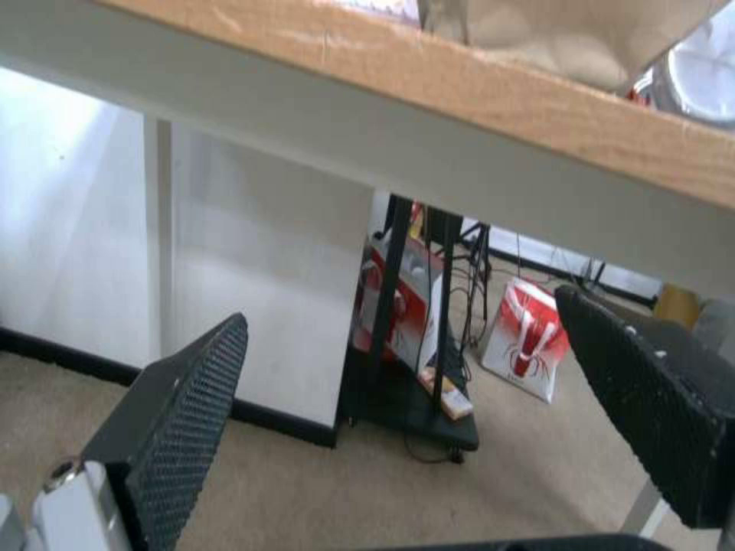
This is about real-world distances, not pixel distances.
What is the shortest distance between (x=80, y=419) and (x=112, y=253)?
0.306m

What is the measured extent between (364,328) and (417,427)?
12.32 inches

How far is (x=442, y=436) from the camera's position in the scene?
106.2 cm

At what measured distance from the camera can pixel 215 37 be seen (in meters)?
0.149

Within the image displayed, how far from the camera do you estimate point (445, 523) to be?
92.6 cm

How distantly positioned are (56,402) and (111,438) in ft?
3.608

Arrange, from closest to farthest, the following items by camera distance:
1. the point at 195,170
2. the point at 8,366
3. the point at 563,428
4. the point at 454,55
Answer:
the point at 454,55 < the point at 195,170 < the point at 8,366 < the point at 563,428

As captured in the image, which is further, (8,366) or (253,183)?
(8,366)

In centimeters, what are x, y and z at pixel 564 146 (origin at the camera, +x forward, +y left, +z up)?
(15.2, -8.0, 4.2)

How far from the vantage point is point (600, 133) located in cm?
15.0

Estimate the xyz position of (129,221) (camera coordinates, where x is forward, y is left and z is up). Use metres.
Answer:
(0.863, 0.561, 0.107)

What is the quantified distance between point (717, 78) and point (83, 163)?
1053 millimetres

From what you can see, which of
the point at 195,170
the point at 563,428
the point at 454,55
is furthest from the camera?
the point at 563,428

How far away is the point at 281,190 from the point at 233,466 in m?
0.506

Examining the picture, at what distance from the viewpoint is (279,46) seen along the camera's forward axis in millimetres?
149

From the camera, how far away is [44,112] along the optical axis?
80.0 centimetres

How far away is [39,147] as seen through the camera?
82.2cm

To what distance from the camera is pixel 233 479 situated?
2.824 ft

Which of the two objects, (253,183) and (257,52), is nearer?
(257,52)

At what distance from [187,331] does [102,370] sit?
0.867 ft

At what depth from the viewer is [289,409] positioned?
99.1 centimetres

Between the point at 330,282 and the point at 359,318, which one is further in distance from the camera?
the point at 359,318

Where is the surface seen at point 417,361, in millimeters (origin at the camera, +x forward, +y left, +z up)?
(1162, -151, -186)
